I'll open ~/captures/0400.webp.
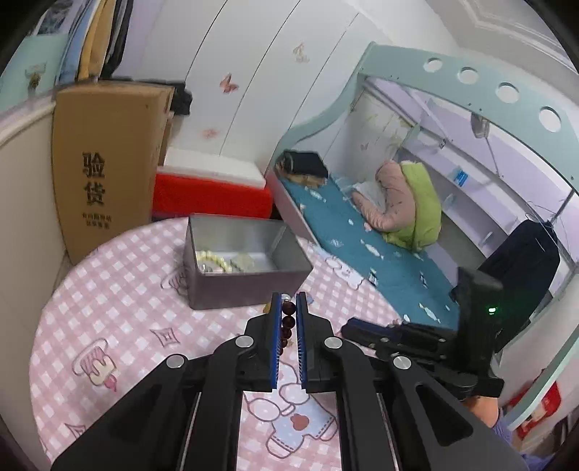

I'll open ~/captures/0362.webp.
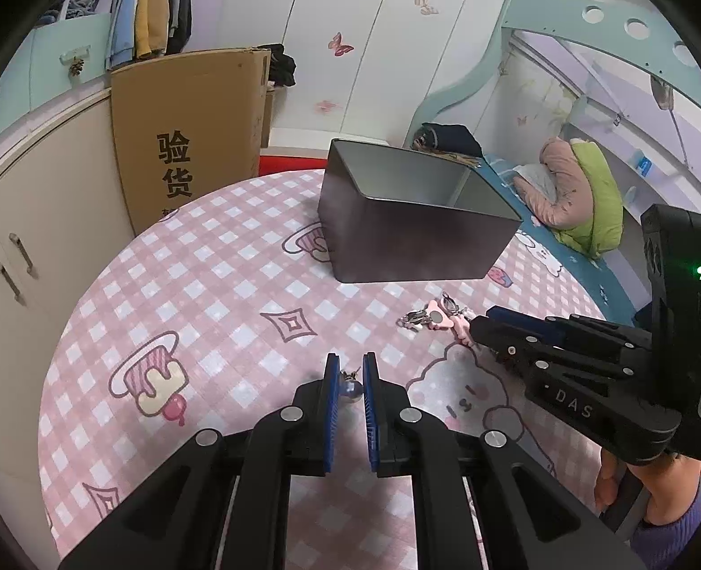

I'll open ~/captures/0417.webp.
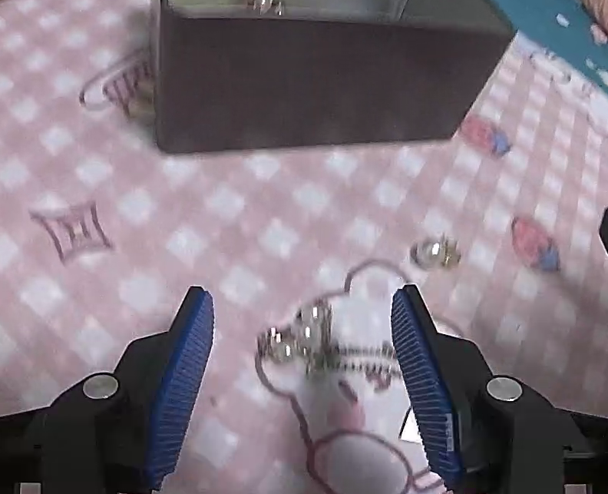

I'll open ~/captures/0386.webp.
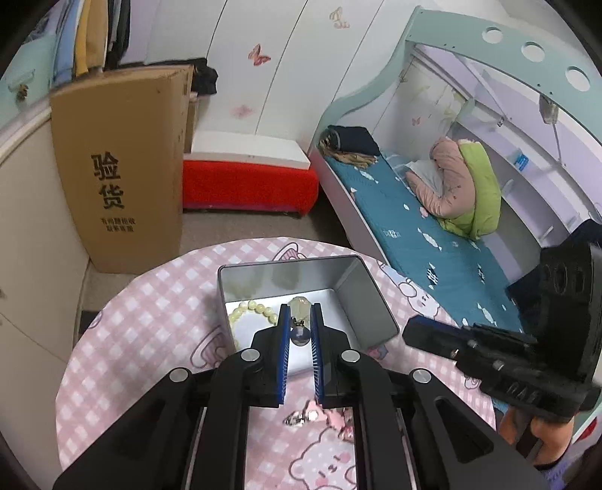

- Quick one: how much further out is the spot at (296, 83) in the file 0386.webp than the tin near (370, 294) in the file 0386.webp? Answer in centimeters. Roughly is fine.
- 88 cm.
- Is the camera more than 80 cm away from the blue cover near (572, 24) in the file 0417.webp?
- Yes.
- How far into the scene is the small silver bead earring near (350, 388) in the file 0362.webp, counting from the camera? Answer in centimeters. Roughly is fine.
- 13 cm.
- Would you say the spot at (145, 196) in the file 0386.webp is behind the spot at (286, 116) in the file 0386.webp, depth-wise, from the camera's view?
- No.
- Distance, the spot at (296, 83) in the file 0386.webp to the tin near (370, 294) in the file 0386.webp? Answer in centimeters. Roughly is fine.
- 136 cm.
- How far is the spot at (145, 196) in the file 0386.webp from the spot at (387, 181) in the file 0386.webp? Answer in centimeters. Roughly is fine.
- 132 cm.
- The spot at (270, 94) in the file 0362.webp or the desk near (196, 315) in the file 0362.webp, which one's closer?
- The desk near (196, 315) in the file 0362.webp.
